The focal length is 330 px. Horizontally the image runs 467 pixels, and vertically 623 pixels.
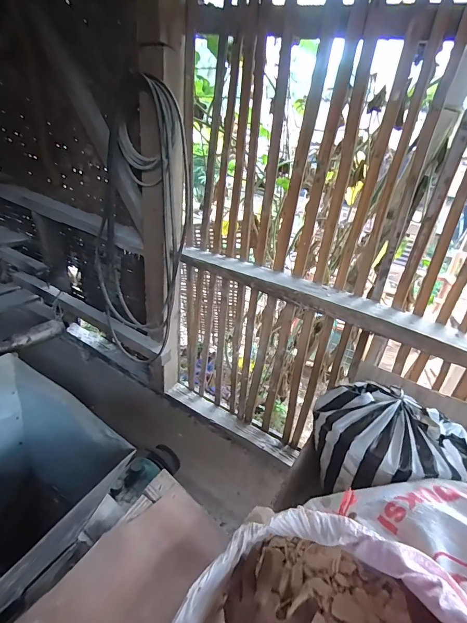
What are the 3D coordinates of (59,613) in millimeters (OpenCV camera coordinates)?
(-215, 374, 412)

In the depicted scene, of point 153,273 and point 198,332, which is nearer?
point 153,273

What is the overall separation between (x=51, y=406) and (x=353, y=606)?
20.42 inches

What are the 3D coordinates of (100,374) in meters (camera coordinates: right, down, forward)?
(-0.664, 0.316, 1.661)

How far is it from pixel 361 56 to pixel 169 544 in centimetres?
96.1

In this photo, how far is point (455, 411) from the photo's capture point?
757 millimetres

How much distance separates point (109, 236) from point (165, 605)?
3.104ft

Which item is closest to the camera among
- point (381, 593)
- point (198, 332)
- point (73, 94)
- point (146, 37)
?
point (381, 593)

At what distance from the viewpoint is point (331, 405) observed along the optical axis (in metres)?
0.695

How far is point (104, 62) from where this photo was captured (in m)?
0.980

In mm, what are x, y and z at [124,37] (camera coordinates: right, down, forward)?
(-314, -789, 958)

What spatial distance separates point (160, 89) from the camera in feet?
2.606

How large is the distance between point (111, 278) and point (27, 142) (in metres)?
0.670

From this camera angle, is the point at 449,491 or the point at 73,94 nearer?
the point at 449,491

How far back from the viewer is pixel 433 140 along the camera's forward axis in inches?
36.73

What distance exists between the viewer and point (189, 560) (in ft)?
1.680

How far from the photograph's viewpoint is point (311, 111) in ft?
2.513

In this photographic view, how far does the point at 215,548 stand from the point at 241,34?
3.401ft

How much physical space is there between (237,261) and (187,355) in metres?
0.503

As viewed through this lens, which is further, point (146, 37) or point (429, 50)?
point (146, 37)

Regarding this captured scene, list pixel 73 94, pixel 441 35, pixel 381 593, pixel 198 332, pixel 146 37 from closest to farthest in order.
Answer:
pixel 381 593
pixel 441 35
pixel 146 37
pixel 73 94
pixel 198 332

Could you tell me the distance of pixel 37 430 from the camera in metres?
0.527

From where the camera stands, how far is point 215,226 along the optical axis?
1.025 metres
